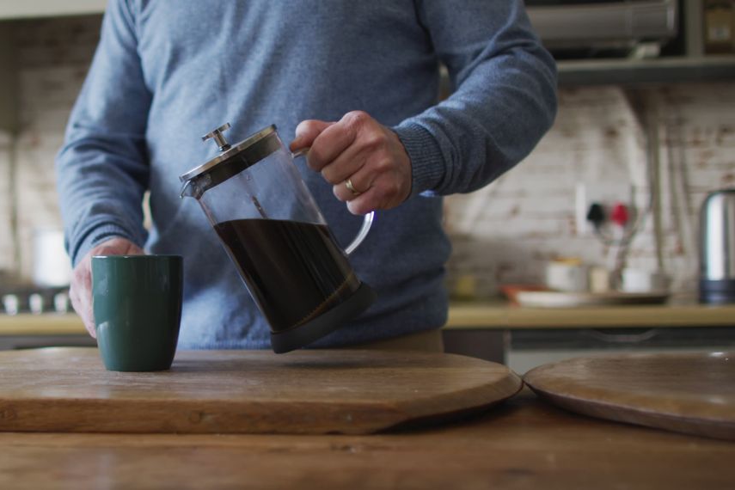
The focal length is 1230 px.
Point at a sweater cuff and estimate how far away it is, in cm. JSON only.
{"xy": [422, 156], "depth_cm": 116.2}
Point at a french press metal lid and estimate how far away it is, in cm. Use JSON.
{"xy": [229, 159], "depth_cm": 108.5}
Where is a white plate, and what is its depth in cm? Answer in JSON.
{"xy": [586, 299], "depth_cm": 219.4}
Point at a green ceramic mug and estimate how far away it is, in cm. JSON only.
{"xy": [137, 310], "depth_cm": 116.8}
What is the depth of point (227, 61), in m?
1.421
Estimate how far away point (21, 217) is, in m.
2.865
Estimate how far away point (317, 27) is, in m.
1.384
